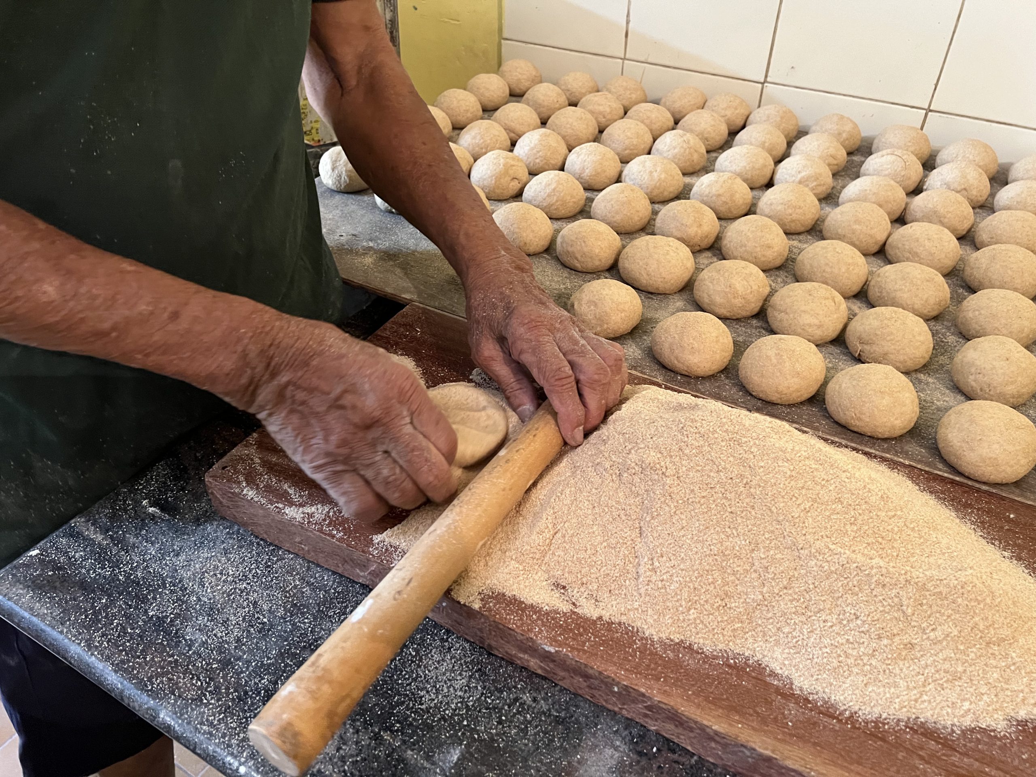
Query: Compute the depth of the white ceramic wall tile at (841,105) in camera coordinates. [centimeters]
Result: 112.3 cm.
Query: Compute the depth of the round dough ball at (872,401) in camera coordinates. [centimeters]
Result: 66.9 cm.
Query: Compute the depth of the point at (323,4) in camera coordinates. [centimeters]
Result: 70.1 cm.
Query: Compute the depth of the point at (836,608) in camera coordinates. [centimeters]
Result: 48.5 cm.
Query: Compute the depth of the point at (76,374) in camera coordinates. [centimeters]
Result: 59.4 cm.
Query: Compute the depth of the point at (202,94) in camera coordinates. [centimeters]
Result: 56.8 cm.
